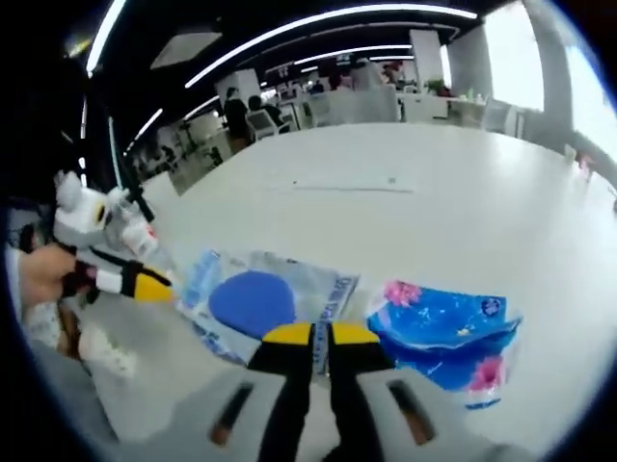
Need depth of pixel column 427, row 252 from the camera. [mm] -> The camera is 208 mm from pixel column 427, row 252.
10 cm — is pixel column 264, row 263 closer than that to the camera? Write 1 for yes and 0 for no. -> 0
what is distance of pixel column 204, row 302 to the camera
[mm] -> Looks like 210 mm.
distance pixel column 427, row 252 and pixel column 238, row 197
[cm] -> The distance is about 40.1 cm.
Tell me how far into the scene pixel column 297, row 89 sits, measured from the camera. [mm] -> Approximately 2847 mm.
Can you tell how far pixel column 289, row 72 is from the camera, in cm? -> Roughly 252.8 cm.
